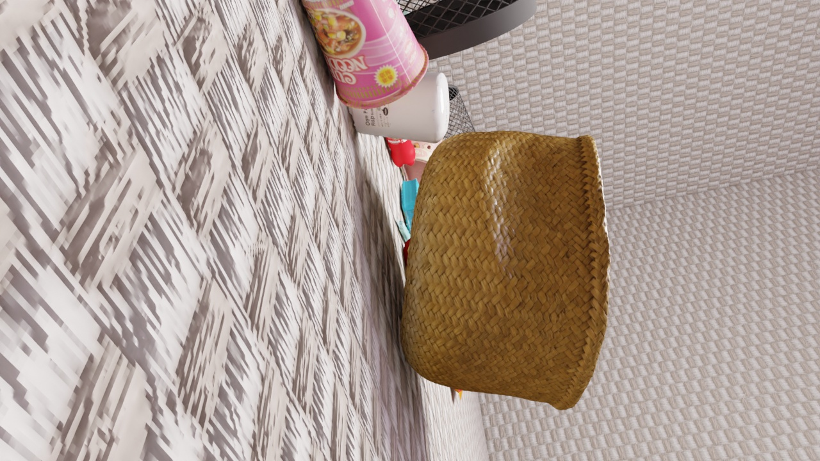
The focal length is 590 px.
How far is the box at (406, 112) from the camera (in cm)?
68.4
